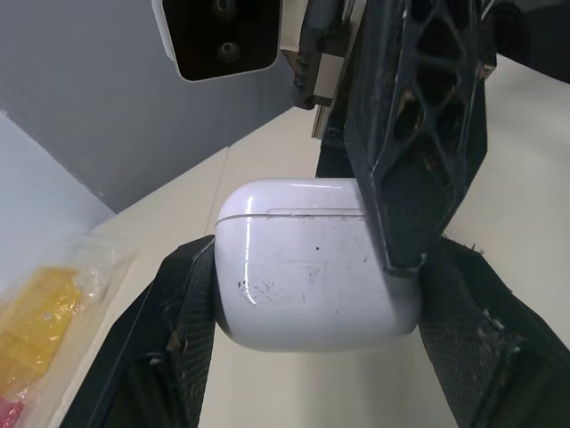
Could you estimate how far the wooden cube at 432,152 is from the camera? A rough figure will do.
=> Wooden cube not visible
